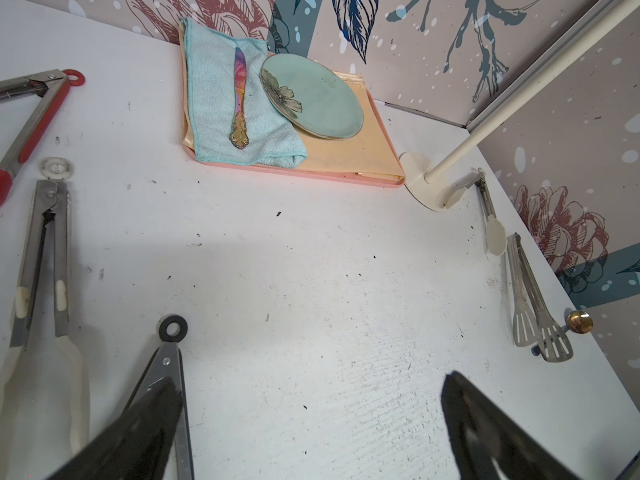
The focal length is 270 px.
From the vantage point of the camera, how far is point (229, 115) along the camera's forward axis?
1.242ft

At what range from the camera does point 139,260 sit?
0.254 metres

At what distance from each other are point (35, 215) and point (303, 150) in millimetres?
283

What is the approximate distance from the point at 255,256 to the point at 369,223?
19.4cm

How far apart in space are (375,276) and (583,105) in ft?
2.194

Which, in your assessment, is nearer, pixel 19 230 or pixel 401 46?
pixel 19 230

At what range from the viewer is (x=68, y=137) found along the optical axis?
0.273 meters

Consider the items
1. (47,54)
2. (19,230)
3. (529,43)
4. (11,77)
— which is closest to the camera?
(19,230)

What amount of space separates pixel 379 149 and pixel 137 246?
0.424 meters

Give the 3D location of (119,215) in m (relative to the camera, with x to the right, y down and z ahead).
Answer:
(-0.204, -0.024, 0.264)

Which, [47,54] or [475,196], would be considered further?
[475,196]

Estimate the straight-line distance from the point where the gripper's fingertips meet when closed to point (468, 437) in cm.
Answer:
5.1

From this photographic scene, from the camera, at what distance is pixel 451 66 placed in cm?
67.9

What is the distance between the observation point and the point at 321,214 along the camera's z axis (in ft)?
1.278

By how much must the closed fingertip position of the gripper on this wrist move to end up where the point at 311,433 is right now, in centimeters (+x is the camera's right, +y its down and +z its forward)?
(-0.4, 12.3, 16.2)

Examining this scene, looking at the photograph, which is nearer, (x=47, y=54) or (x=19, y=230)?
(x=19, y=230)

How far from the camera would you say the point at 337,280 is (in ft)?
1.151

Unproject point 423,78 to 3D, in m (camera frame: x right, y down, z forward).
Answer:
(0.256, -0.379, 0.682)

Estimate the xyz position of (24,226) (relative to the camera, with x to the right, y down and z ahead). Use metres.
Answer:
(-0.261, -0.011, 0.224)

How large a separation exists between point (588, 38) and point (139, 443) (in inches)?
20.15

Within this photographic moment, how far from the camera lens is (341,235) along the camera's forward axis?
0.389 metres

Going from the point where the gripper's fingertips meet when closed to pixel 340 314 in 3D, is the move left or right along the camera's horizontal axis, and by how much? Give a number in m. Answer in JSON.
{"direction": "right", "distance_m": 0.029}

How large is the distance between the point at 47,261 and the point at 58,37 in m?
0.295

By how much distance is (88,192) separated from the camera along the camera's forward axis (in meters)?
0.259

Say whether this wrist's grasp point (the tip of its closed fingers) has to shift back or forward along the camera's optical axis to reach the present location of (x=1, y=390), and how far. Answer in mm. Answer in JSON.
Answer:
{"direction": "forward", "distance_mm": 64}

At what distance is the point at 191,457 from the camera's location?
0.205 m

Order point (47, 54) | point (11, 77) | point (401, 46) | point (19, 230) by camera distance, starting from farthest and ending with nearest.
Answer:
1. point (401, 46)
2. point (47, 54)
3. point (11, 77)
4. point (19, 230)
